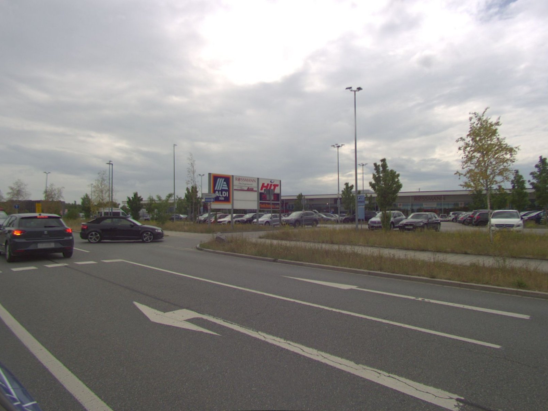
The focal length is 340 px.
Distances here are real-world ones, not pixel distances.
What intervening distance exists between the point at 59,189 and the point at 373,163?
183 ft

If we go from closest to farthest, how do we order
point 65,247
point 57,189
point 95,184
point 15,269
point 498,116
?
point 15,269 < point 65,247 < point 498,116 < point 95,184 < point 57,189

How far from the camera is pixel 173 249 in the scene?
15.7m

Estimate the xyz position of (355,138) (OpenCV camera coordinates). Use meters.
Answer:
(6.02, -4.80, 25.42)

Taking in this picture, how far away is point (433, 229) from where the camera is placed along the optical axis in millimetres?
19790

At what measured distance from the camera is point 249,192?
29.9 m

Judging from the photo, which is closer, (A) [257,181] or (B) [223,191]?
(B) [223,191]

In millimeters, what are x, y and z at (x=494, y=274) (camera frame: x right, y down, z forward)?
(5140, 1566, 7999)

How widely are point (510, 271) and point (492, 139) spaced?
6445mm

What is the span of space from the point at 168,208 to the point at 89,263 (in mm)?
22702

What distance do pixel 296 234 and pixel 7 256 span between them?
13.2m

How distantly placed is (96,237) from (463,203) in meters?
76.4

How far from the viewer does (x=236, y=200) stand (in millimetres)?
29023

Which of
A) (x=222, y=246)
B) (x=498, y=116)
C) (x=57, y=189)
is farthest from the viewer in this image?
(x=57, y=189)

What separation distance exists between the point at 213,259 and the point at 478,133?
11580 millimetres

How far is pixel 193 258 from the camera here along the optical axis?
1191 cm

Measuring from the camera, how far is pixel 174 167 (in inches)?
1792

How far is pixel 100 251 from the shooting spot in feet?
45.7

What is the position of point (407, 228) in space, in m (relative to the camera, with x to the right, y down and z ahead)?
(9.30, 1.57, 23.88)

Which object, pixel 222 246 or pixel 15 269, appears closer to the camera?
pixel 15 269

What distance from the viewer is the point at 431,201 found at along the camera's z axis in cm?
7766

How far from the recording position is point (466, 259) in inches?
444

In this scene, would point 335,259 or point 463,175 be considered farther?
point 463,175
